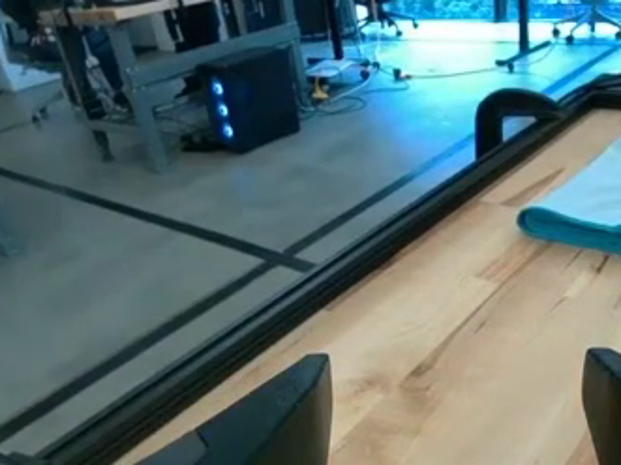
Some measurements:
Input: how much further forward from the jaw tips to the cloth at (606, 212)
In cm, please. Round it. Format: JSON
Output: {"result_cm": 36}
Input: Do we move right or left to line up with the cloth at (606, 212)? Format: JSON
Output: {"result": "right"}
